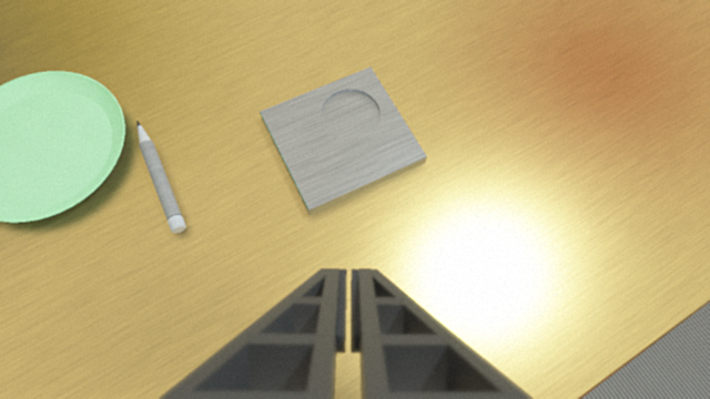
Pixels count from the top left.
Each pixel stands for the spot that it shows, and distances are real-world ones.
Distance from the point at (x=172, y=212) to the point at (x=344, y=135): 5.6 in
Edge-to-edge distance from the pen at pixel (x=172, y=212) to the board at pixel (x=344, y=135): 3.4 in
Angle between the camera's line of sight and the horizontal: 67 degrees
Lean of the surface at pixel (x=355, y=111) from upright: 90 degrees
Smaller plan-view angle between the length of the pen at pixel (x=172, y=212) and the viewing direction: 29 degrees
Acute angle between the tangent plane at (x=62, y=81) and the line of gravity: 55 degrees
